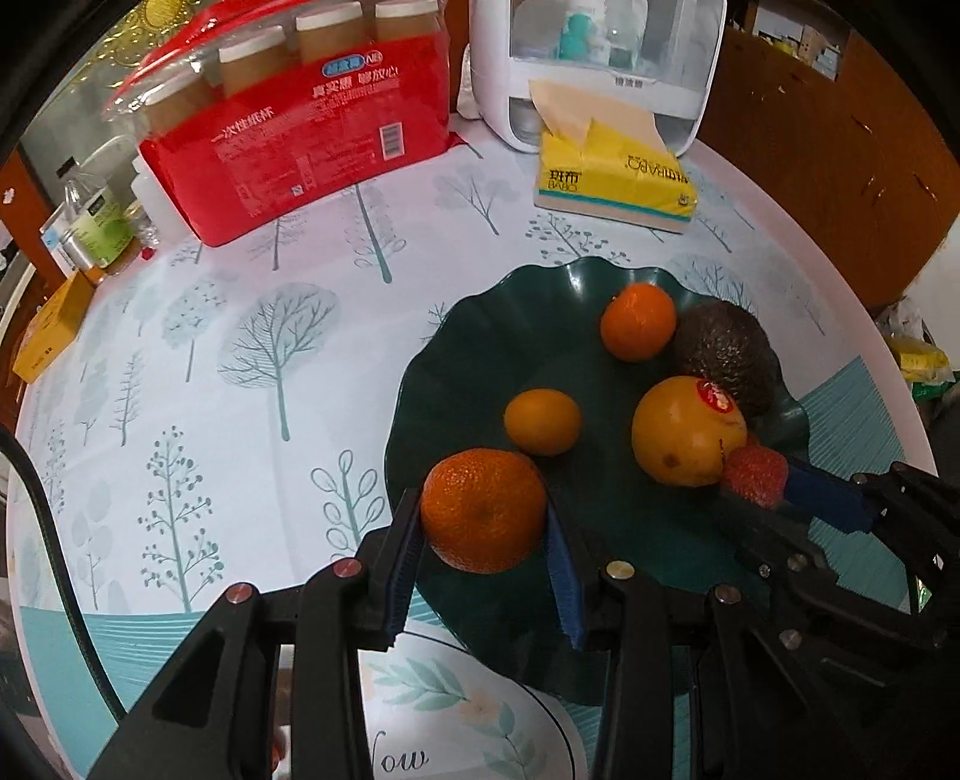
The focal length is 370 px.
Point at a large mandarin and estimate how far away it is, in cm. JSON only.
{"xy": [483, 510], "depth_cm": 9.7}
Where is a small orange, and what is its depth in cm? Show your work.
Position in the image: (542, 422)
Edge pixels: (503, 422), (582, 422)
Size in the image = 582 - 503 = 79 px
Real size: about 3.5 cm
Distance = focal length * real size / size in the image = 370 * 3.5 / 79 = 16.4 cm
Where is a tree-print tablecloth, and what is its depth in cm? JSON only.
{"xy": [240, 360], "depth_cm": 21.4}
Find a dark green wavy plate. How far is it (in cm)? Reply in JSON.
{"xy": [480, 336], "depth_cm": 19.3}
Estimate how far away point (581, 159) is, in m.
0.228
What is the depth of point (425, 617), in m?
0.151
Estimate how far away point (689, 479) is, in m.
0.137
